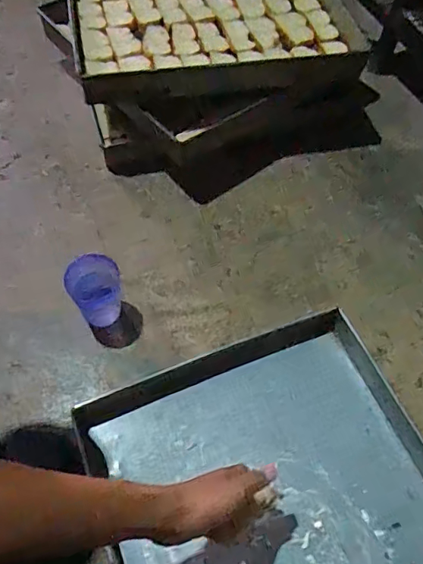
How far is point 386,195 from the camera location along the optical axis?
0.924m

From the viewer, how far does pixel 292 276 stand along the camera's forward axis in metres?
0.819

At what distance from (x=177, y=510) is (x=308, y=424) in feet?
0.980

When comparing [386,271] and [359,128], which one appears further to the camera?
[359,128]

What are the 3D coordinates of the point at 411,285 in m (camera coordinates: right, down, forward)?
(0.334, 0.005, 0.823)

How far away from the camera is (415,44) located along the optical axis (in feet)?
3.494

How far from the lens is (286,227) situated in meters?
0.872

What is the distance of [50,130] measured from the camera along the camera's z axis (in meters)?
0.984

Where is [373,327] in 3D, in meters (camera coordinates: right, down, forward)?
(0.256, 0.072, 0.780)

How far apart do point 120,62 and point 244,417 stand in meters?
0.639

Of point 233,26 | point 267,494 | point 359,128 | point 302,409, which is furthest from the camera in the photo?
point 359,128

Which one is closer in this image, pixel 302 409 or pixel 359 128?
pixel 302 409

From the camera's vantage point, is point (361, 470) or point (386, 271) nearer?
point (361, 470)

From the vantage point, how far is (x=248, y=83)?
32.91 inches

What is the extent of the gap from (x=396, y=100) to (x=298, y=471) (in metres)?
0.793

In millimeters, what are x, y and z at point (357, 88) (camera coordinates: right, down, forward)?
(307, -409, 1015)

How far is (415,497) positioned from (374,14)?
94.1 centimetres

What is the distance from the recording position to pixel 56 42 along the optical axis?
1.029 m

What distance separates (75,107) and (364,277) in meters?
0.679

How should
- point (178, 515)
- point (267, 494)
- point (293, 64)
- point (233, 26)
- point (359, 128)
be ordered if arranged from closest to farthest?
point (178, 515) → point (267, 494) → point (293, 64) → point (233, 26) → point (359, 128)

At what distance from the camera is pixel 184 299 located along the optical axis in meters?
0.788

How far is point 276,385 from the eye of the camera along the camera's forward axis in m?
0.724

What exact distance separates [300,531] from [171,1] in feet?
3.139
